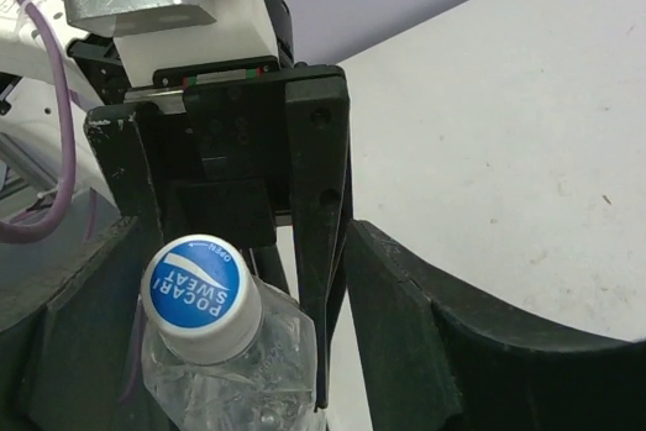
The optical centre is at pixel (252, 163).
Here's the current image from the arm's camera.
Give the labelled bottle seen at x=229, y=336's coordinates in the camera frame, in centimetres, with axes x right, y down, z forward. [-0.6, 4.6, 14.3]
